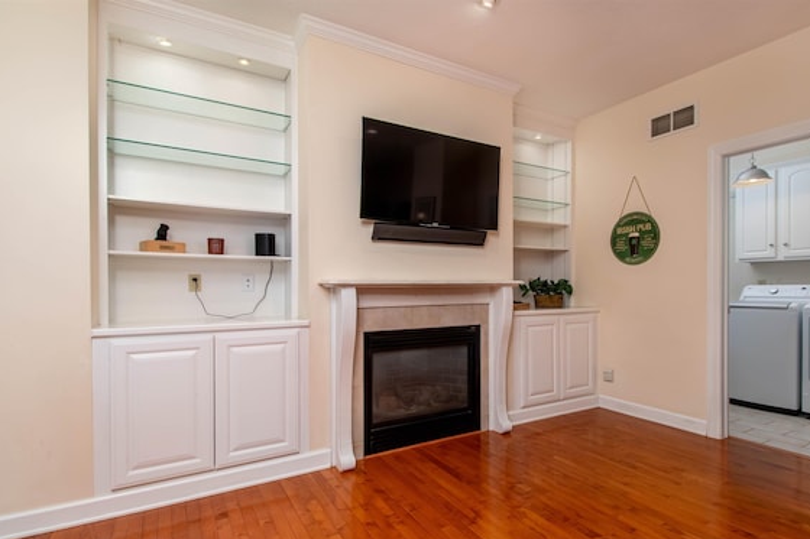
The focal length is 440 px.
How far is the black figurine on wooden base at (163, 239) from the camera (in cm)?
259.6
